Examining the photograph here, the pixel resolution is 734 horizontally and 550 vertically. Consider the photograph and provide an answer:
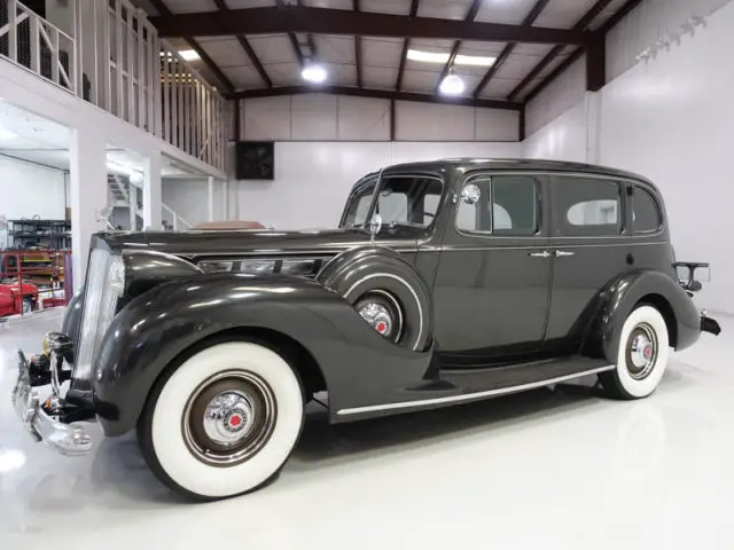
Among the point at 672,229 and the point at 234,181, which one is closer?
the point at 672,229

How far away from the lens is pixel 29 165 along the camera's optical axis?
51.8 ft

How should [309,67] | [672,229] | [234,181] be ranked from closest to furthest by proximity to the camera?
1. [672,229]
2. [309,67]
3. [234,181]

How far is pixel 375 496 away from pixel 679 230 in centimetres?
780

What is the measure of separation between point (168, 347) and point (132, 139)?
9028 mm

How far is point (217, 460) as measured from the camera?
210 cm

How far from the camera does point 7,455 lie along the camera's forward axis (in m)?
2.57

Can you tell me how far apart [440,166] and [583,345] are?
1490 millimetres

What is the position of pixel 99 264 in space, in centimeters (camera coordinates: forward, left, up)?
(253, 129, 5)

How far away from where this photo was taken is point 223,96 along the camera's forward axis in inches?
632

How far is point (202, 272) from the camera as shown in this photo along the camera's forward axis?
2.40m

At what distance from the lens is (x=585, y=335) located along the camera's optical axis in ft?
11.1

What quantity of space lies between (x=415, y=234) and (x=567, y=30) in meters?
9.96

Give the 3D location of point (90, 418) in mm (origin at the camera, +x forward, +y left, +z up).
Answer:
(2133, 1127, -586)

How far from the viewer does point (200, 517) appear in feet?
6.50

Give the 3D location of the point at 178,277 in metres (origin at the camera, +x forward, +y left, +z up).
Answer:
(2.30, 0.83, -0.01)

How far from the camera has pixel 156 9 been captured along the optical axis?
1056 cm

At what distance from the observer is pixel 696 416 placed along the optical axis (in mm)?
3150

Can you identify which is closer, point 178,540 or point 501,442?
point 178,540

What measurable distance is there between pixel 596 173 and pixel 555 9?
8.01 m

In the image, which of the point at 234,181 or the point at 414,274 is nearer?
the point at 414,274

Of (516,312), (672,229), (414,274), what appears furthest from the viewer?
(672,229)

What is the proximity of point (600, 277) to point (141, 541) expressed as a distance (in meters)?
2.93
